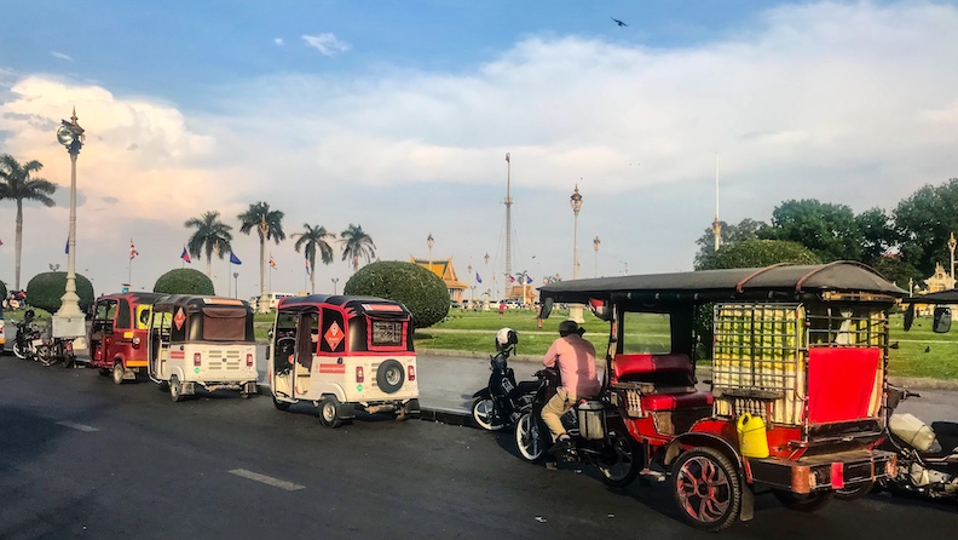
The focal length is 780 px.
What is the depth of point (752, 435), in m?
6.535
